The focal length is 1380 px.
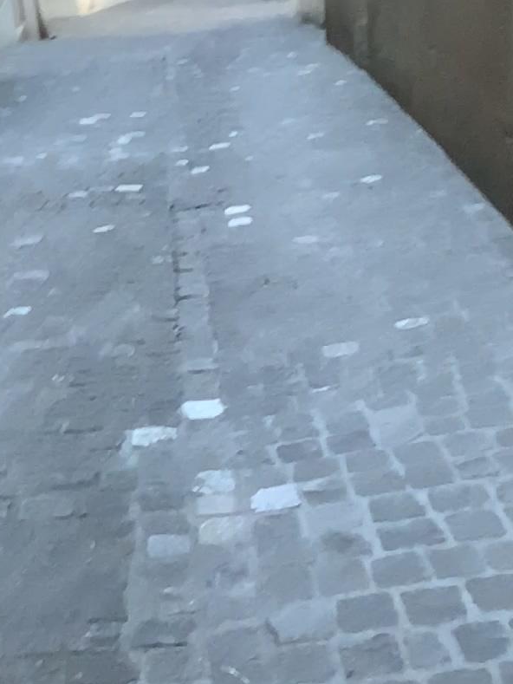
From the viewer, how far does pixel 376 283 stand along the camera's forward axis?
4.09 meters

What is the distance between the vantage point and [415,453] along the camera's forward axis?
2948mm

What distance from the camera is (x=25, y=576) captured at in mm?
2577

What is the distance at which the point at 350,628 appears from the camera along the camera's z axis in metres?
2.33

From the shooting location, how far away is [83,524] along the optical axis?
277 centimetres

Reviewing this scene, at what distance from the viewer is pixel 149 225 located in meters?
4.94

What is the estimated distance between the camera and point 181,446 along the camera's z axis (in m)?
3.11

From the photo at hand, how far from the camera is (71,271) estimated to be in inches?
177

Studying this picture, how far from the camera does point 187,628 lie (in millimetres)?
2382
